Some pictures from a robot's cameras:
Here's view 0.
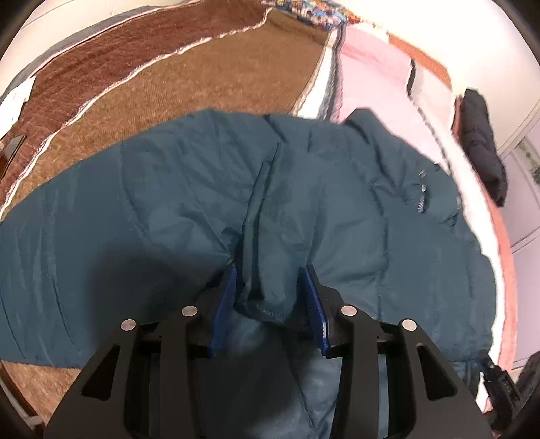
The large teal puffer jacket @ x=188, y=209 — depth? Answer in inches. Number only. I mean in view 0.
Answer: 4
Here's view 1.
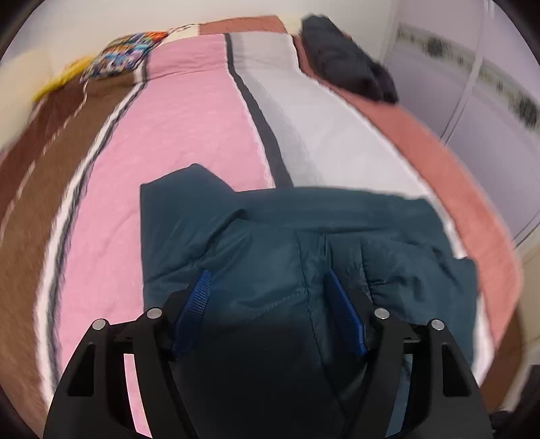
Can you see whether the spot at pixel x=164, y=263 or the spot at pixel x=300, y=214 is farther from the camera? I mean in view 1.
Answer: spot at pixel x=300, y=214
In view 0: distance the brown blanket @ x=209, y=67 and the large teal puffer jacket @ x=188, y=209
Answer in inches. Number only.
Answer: 12
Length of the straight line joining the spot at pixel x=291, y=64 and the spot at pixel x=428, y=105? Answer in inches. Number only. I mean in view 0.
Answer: 32
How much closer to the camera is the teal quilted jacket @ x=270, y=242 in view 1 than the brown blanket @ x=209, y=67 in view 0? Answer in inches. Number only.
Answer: 5
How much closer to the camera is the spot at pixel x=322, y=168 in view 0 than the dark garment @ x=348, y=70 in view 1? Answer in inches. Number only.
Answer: 17
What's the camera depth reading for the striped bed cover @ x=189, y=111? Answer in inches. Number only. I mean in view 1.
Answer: 17
